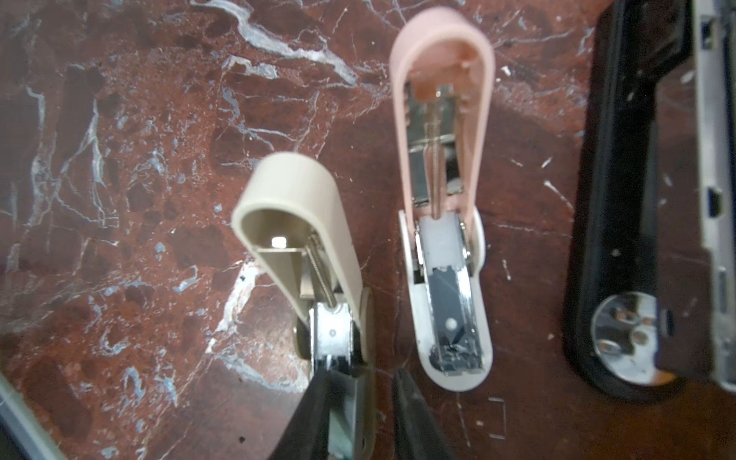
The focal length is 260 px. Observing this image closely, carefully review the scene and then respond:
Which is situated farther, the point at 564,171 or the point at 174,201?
the point at 174,201

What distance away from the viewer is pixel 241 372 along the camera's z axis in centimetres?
12.0

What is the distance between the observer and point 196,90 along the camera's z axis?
0.152 metres

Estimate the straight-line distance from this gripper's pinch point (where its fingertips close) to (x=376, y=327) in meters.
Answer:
0.024

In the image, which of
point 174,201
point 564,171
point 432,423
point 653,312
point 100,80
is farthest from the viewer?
point 100,80

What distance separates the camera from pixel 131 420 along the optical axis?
0.126 meters

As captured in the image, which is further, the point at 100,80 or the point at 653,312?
the point at 100,80

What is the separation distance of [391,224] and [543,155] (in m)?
0.072

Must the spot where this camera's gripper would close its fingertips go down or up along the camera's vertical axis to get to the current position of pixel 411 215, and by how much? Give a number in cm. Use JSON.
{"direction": "up", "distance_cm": 5.6}

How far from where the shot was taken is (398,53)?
6.0 cm

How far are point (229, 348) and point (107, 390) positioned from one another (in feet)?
0.231

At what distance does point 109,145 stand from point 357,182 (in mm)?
156

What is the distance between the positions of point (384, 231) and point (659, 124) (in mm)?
101

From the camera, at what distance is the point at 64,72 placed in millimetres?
174

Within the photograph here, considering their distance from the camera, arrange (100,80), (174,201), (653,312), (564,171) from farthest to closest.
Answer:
(100,80)
(174,201)
(564,171)
(653,312)

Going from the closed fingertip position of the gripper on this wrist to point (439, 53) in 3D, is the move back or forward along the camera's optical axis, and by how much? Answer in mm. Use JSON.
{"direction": "back", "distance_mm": 39}

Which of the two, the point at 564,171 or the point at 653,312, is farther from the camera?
the point at 564,171

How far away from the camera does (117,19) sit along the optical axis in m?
0.174

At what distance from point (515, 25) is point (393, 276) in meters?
0.128

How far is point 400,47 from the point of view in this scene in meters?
0.060

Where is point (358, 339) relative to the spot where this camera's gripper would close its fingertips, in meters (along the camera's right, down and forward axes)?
(0.001, -0.013, 0.001)

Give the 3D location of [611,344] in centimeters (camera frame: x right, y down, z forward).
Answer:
(8.8, 3.7, 9.0)

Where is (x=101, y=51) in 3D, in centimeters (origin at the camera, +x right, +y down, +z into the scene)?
(-17.0, -11.2, 17.2)

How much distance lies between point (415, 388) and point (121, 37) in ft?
0.840

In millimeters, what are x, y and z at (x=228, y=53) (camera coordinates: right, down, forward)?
(-77, -98, 153)

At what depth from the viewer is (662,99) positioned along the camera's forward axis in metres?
0.089

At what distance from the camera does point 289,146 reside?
0.136 meters
